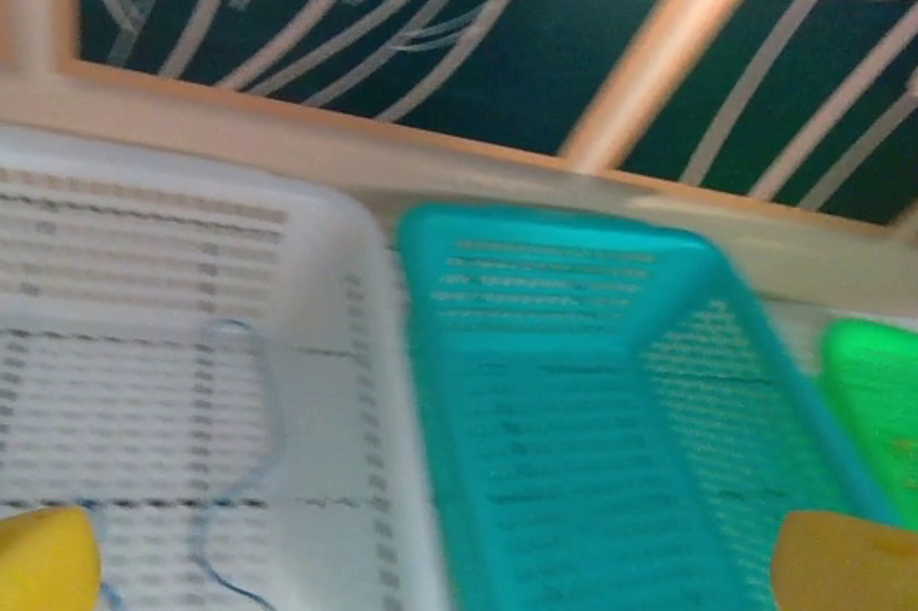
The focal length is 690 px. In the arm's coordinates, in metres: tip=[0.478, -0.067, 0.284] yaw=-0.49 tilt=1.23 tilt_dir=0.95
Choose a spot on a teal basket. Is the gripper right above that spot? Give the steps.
Teal basket: pixel (627, 433)
Spot straight below the gripper: below the image
Gap right in the image ≈ 0.254 m
Gap up in the image ≈ 0.221 m
Image right, in the arm's axes = (cos(yaw), sin(yaw)) = (cos(-0.49), sin(-0.49)) = (0.882, -0.471)
Image up, in the arm's axes = (-sin(yaw), cos(yaw)) = (0.471, 0.882)
Move = gap right × image right + gap up × image up = 0.254 × (0.882, -0.471) + 0.221 × (0.471, 0.882) = (0.328, 0.075) m
Target = tip + move = (0.478, -0.067) + (0.328, 0.075) = (0.806, 0.008) m
Distance to move = √(0.328² + 0.075²) = 0.336 m
Lined up (within 0.02 m)? 0.336 ≥ 0.02, so no
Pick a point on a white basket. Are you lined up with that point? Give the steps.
White basket: pixel (58, 277)
Spot straight below the gripper: below the image
Gap right in the image ≈ -0.127 m
Gap up in the image ≈ 0.220 m
Image right, in the arm's axes = (cos(yaw), sin(yaw)) = (cos(-0.49), sin(-0.49)) = (0.882, -0.471)
Image up, in the arm's axes = (-sin(yaw), cos(yaw)) = (0.471, 0.882)
Move = gap right × image right + gap up × image up = -0.127 × (0.882, -0.471) + 0.220 × (0.471, 0.882) = (-0.008, 0.254) m
Target = tip + move = (0.478, -0.067) + (-0.008, 0.254) = (0.470, 0.187) m
Distance to move = √((-0.008)² + 0.254²) = 0.254 m
Lined up (within 0.02 m)? 0.254 ≥ 0.02, so no
